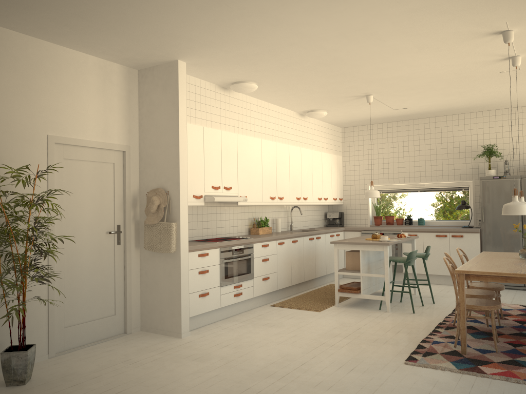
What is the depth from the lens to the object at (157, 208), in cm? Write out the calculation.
Edges: (158, 188), (154, 224)
Physical size parallel to the image plane: about 38.8 cm
Size in the image = sqrt((158 - 154)^2 + (224 - 188)^2) = 36 px
Focal length: about 460 px
Distance = focal length * physical size / size in the image = 460 * 38.8 / 36 = 495.8 cm
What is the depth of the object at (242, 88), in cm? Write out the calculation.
Edges: (230, 87), (257, 88)
Physical size parallel to the image plane: about 35.2 cm
Size in the image = sqrt((257 - 230)^2 + (88 - 87)^2) = 27 px
Distance = focal length * physical size / size in the image = 460 * 35.2 / 27 = 599.7 cm
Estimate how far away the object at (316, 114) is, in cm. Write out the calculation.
Edges: (305, 114), (327, 114)
Physical size parallel to the image plane: about 35.9 cm
Size in the image = 327 - 305 = 22 px
Distance = focal length * physical size / size in the image = 460 * 35.9 / 22 = 750.6 cm
